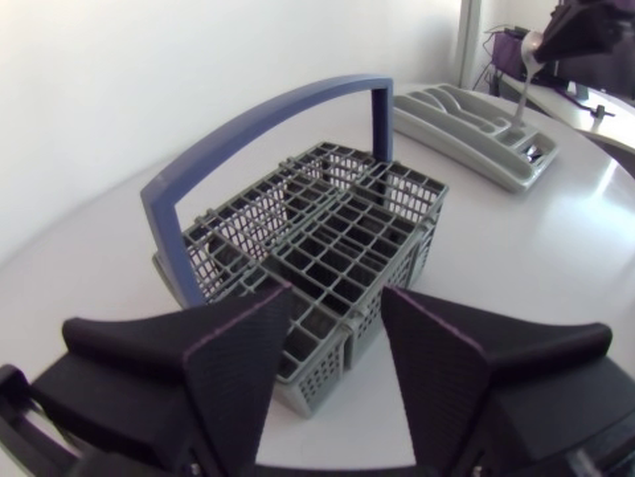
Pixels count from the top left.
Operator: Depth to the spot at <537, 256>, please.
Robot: 327 mm
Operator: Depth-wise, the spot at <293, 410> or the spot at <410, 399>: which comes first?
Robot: The spot at <410, 399>
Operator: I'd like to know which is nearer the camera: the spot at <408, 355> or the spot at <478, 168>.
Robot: The spot at <408, 355>
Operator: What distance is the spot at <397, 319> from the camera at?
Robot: 90 mm
